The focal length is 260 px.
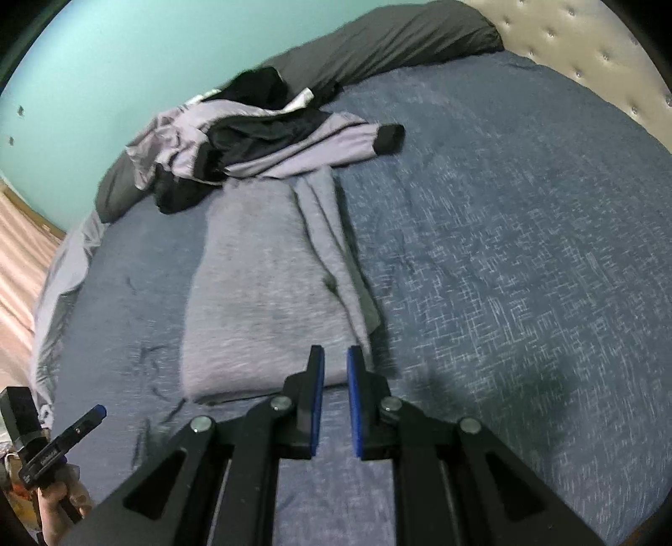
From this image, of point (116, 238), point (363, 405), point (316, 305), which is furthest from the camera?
point (116, 238)

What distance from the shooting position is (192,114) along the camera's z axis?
0.486 m

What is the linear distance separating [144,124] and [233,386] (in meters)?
1.270

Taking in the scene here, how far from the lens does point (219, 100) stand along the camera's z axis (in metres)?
0.533

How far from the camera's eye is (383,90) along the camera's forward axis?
0.515m

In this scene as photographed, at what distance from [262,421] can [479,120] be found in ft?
1.696

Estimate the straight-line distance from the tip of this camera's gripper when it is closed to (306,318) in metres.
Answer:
0.104

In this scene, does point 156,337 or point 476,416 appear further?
point 156,337

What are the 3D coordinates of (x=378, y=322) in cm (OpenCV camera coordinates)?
(4.1, 3.1, 24.6)

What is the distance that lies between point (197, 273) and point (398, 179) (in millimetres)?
314

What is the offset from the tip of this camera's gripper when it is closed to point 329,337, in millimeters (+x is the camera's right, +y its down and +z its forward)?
(-6, 4, 89)

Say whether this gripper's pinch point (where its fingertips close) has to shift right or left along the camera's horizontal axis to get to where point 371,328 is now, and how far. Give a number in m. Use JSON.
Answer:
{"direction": "right", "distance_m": 0.032}

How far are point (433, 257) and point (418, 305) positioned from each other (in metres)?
0.057

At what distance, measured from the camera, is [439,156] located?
0.326m

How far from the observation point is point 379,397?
0.269 ft

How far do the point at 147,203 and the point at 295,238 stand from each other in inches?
33.59

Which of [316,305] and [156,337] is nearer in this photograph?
[316,305]

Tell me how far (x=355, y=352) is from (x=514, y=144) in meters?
0.406

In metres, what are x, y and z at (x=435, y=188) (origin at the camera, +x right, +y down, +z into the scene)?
(0.129, -0.131, 0.300)

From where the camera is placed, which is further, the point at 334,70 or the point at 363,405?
the point at 334,70

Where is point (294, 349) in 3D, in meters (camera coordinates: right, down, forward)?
(-0.035, 0.051, 0.216)

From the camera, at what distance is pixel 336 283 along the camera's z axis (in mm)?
239

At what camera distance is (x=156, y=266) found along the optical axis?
1.543ft

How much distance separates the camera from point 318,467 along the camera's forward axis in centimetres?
19.1

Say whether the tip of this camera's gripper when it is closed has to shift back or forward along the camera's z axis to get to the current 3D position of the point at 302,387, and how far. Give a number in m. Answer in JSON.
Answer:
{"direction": "back", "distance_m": 0.043}

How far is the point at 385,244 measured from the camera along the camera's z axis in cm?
28.9

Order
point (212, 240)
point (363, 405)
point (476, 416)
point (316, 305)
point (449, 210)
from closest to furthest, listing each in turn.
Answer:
1. point (363, 405)
2. point (476, 416)
3. point (316, 305)
4. point (449, 210)
5. point (212, 240)
